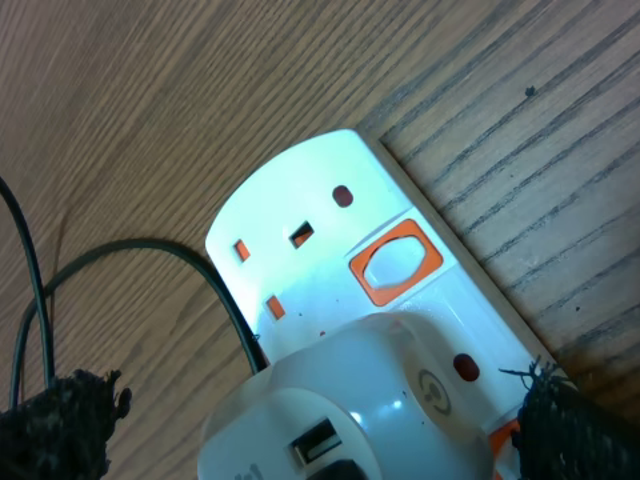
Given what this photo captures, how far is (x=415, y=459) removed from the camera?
3.05 inches

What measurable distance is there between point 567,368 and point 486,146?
6.5 centimetres

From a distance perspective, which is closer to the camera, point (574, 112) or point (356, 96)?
point (574, 112)

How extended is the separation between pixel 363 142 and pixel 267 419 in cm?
7.7

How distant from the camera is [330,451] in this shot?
0.085 metres

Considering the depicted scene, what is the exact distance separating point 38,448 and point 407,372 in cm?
6.5

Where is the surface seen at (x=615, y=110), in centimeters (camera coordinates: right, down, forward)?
(7.5, -3.3, 10.8)

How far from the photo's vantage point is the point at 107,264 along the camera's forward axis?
0.738ft

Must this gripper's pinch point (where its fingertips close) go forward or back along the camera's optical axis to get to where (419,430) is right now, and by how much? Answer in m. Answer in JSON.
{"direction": "back", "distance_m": 0.017}

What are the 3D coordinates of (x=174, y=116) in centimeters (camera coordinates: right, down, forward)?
(-6.6, -5.6, 19.6)

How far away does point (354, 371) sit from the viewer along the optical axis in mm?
85

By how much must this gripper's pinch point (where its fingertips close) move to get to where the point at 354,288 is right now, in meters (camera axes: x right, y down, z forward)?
(0.009, -0.021, 0.023)

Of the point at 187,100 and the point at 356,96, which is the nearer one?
the point at 356,96

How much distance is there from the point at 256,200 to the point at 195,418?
0.113m

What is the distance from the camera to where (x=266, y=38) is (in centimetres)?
16.6

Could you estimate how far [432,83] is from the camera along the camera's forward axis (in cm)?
13.2

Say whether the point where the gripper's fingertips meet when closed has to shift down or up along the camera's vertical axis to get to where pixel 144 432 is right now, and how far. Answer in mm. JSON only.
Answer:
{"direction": "down", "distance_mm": 60}

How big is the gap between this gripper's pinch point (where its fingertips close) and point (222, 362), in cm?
9.8

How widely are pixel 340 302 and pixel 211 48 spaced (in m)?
0.128

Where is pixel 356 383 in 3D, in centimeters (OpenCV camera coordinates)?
(0.7, 2.8, 8.4)

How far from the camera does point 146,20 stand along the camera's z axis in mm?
205

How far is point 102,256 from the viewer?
0.228 m

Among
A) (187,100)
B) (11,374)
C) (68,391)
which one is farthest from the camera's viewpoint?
(11,374)

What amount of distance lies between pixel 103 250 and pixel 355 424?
189 millimetres

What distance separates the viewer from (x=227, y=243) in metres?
0.144

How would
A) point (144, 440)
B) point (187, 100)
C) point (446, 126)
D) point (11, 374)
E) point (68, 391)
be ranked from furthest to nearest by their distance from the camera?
point (11, 374) > point (144, 440) > point (187, 100) > point (446, 126) > point (68, 391)

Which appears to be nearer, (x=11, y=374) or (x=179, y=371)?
(x=179, y=371)
